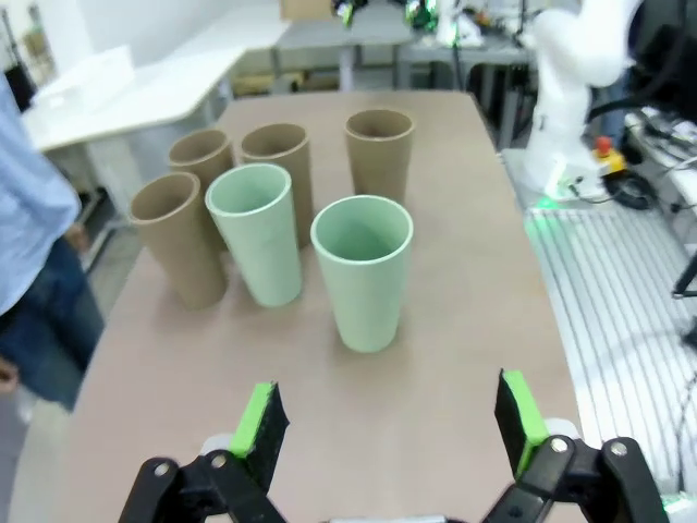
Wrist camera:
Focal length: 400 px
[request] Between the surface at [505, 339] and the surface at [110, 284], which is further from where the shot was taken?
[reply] surface at [110, 284]
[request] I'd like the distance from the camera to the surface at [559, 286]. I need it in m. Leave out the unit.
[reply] 0.648
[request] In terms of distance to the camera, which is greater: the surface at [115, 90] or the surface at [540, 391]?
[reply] surface at [115, 90]
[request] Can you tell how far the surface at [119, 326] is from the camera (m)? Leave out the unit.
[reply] 0.479
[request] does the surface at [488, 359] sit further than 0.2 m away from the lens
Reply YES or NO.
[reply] YES
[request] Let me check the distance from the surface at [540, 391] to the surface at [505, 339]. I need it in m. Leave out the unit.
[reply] 0.077
